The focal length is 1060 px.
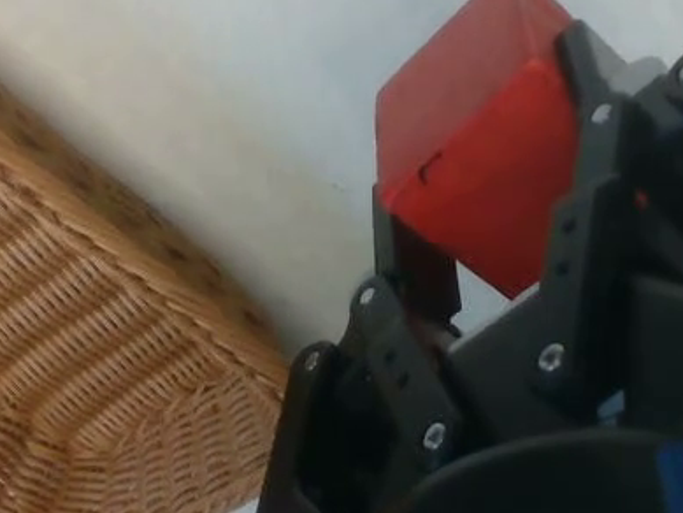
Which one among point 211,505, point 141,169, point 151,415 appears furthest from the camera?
point 151,415

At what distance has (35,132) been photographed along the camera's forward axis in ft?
1.437

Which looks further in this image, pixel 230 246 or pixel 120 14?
pixel 230 246

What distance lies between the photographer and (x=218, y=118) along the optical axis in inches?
17.31

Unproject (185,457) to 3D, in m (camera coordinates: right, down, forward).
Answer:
(-0.076, 0.098, 0.522)

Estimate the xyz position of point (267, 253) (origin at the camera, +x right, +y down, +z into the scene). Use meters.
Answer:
(-0.033, -0.001, 0.482)

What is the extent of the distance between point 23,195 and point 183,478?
0.184 m

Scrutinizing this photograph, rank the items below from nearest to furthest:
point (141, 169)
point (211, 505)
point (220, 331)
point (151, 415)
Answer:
point (220, 331) < point (141, 169) < point (211, 505) < point (151, 415)

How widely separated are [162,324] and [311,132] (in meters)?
0.123

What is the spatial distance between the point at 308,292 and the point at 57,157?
12.7 centimetres

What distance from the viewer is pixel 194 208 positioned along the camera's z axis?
1.542ft

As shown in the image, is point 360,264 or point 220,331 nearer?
point 220,331

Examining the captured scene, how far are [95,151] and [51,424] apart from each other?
16.5 cm

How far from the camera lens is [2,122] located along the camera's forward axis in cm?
42.5

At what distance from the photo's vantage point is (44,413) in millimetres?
543

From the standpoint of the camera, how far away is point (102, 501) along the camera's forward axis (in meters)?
0.548

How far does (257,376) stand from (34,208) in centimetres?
11.2

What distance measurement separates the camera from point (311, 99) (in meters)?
0.430

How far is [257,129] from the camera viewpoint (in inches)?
17.37

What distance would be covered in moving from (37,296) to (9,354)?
44mm

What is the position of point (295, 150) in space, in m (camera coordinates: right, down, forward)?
(-0.019, -0.044, 0.446)

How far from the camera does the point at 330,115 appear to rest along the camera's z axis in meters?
0.434

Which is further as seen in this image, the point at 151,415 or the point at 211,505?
the point at 151,415
